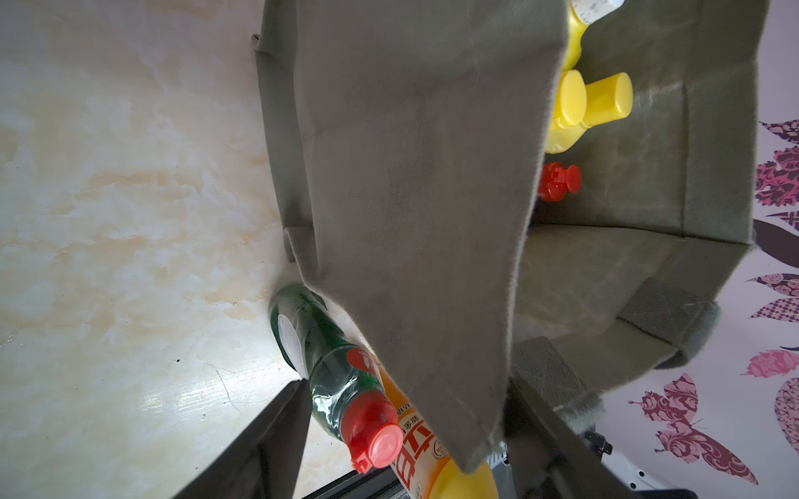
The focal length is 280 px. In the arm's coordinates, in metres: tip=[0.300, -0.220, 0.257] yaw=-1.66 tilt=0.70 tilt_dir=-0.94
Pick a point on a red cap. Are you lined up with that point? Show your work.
Red cap: pixel (370, 430)
Spot straight below the gripper: (299, 300)
Offset right in the picture ≈ 0.010 m
Offset up in the picture ≈ -0.041 m
Picture right, in the arm's axes = (cos(yaw), sin(yaw)) = (cos(-1.66), sin(-1.66)) = (-0.089, -0.996)
Picture up, in the arm's axes = (-sin(yaw), cos(yaw)) = (0.996, -0.089)
Move = offset right · picture right + offset up · picture up = 0.010 · (-0.089, -0.996) + (-0.041) · (0.996, -0.089) = (-0.042, -0.006) m
New position = tip + move = (0.300, -0.220) + (-0.042, -0.006) = (0.258, -0.226) m
Distance to move = √((-0.042)² + (-0.006)²) = 0.042 m
Lined up (within 0.02 m)? 0.042 ≥ 0.02, so no
